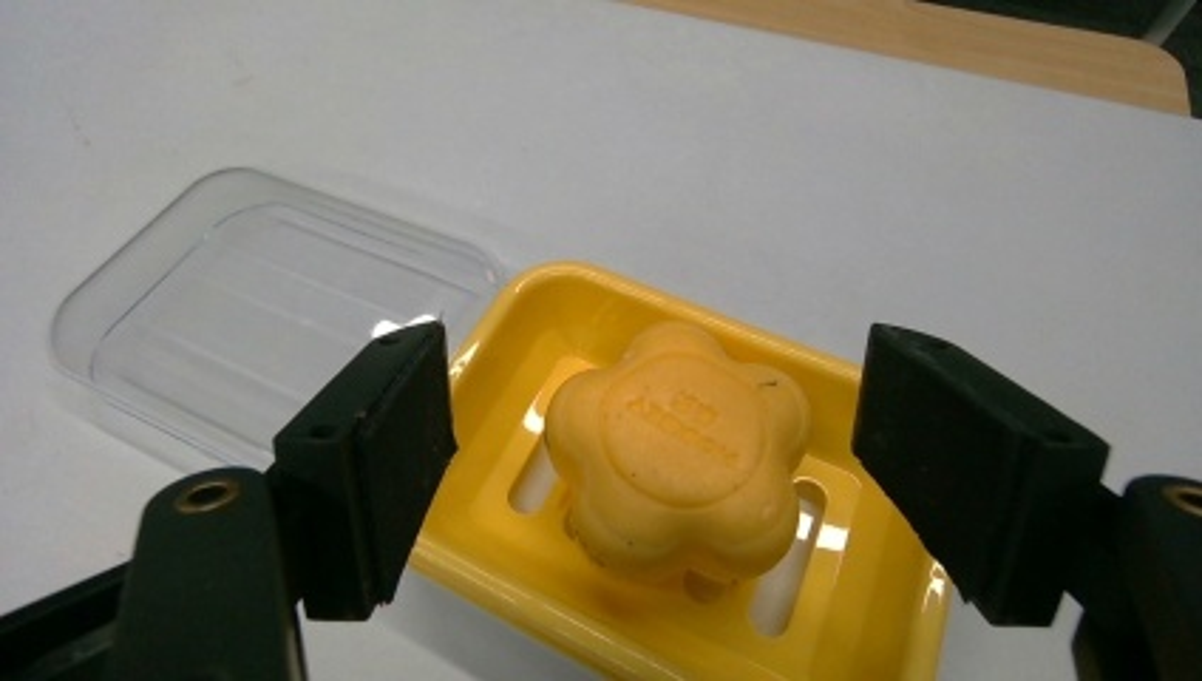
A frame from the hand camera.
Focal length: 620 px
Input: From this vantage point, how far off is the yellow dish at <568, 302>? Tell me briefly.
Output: Relative to the camera, the yellow dish at <568, 302> sits at a depth of 0.183 meters.
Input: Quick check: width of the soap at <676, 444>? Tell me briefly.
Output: The soap at <676, 444> measures 0.059 meters across.
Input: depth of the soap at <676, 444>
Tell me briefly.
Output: The distance between the lens and the soap at <676, 444> is 0.138 meters.
